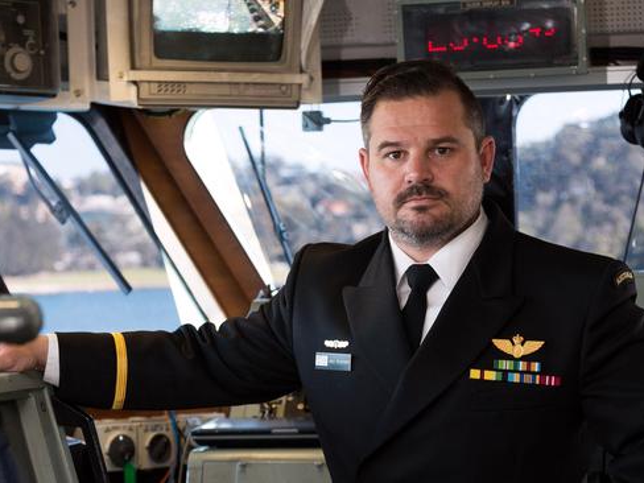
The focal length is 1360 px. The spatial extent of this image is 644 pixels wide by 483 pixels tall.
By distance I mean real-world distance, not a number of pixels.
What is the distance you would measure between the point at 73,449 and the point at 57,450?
7.5 inches

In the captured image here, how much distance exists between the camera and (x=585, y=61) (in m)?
3.98

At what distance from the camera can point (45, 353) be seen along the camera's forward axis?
2.45 meters

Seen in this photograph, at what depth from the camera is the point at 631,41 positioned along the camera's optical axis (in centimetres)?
416

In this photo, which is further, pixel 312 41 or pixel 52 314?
pixel 52 314

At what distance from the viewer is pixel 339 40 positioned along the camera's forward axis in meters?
4.23

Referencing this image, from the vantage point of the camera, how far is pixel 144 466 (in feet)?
13.2

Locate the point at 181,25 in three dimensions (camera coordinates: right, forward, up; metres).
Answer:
(-0.38, 3.68, 0.59)

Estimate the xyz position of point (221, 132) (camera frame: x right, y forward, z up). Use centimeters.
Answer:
(-35, 473, 38)

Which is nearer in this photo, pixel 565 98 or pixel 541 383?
pixel 541 383

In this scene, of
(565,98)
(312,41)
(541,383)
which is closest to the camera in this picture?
(541,383)

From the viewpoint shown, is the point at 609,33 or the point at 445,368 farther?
the point at 609,33

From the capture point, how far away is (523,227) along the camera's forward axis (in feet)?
16.1

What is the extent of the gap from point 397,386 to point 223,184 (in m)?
2.47

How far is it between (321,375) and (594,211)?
9.34 feet

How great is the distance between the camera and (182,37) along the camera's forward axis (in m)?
3.69

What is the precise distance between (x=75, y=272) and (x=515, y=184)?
5.59 feet

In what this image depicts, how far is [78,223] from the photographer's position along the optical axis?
4771mm

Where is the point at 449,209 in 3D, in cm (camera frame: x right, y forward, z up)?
(23, 243, 6)

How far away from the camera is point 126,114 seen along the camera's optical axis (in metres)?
4.58

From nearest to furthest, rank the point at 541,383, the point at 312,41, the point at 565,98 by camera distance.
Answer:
the point at 541,383, the point at 312,41, the point at 565,98

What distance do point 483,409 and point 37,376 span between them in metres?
0.79

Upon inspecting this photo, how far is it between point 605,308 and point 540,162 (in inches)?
102
